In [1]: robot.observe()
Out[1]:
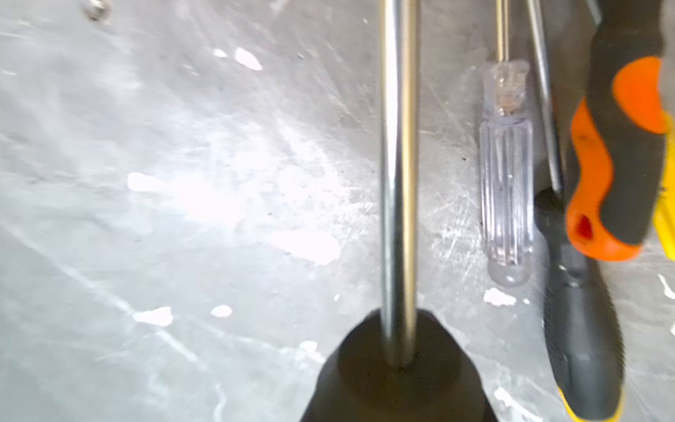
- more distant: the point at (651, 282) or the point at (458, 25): The point at (651, 282).
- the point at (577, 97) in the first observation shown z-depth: 0.135 metres.
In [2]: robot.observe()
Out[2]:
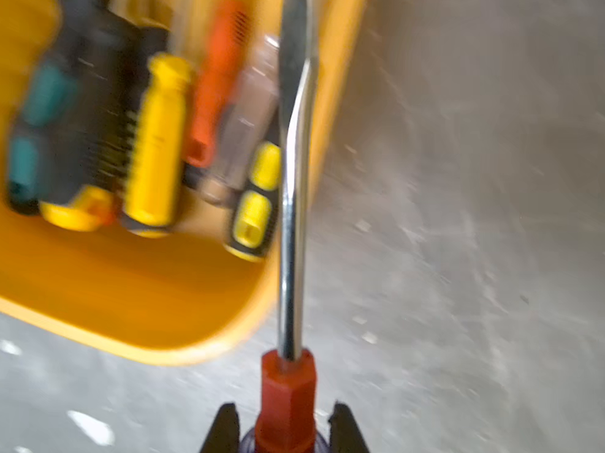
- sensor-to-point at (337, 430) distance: 0.088 metres.
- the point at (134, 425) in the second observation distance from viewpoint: 0.227 metres.
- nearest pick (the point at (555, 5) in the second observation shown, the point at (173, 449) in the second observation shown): The point at (555, 5) in the second observation shown.
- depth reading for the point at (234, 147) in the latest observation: 0.186 metres.
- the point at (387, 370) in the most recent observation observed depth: 0.216 metres.
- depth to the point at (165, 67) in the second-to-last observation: 0.148 metres.
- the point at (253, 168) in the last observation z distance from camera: 0.184 metres.
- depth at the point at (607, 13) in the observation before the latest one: 0.108 metres.
